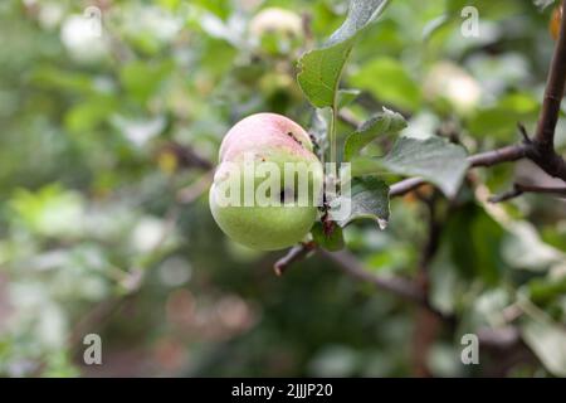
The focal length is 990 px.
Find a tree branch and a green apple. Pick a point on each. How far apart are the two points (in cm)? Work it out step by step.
Tree branch: pixel (472, 161), depth ≈ 46.9 cm
Green apple: pixel (267, 183), depth ≈ 43.1 cm
Gap across the image ≈ 9.7 cm
Depth gap = 46.9 - 43.1 = 3.8 cm
Total distance = sqrt(gap across the image^2 + depth gap^2) = sqrt(9.7^2 + 3.8^2) = 10.4 cm
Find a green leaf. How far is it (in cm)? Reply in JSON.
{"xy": [420, 163], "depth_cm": 40.7}
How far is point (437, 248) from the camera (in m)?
0.698
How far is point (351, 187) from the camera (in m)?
0.450
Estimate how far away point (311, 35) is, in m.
0.650
